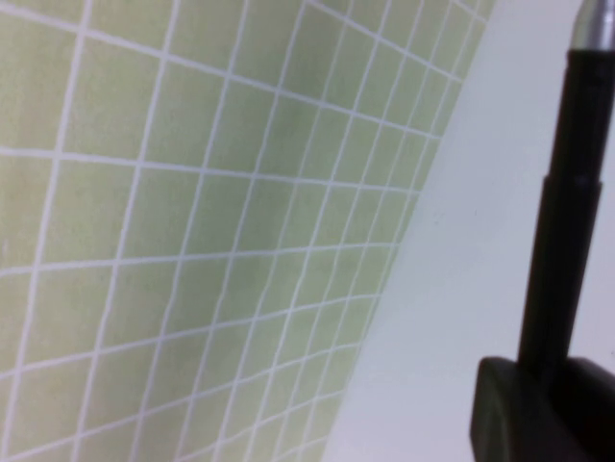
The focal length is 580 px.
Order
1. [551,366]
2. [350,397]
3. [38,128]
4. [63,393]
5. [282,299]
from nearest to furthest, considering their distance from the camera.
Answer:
[551,366] < [38,128] < [63,393] < [282,299] < [350,397]

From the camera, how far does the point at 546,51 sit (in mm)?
443

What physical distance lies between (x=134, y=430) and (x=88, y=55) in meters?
0.211

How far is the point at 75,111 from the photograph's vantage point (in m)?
0.233

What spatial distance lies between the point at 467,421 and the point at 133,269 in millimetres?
295

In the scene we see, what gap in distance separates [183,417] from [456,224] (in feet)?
0.849

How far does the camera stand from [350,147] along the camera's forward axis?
15.60 inches

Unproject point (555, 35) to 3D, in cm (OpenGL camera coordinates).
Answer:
(18.7, 15.6, -43.9)

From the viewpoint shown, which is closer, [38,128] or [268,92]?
[38,128]

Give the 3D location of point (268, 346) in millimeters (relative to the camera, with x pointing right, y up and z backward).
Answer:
(-26, -73, -414)

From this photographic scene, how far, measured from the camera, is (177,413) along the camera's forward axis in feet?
1.187

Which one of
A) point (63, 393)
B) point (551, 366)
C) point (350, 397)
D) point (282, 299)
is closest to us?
point (551, 366)

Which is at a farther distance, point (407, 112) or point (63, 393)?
point (407, 112)

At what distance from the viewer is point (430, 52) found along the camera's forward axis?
0.426m

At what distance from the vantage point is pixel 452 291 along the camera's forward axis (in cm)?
47.0

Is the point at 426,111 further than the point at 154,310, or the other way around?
the point at 426,111

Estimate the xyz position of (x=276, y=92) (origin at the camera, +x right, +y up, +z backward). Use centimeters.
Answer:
(-1.6, 8.2, -31.8)

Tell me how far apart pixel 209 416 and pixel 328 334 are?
0.127 meters

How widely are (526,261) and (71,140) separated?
13.14 inches

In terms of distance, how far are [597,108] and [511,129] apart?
1.284 ft

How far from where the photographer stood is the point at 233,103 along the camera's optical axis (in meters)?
0.297

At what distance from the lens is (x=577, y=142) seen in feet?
0.288

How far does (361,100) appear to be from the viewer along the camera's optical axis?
0.385 metres
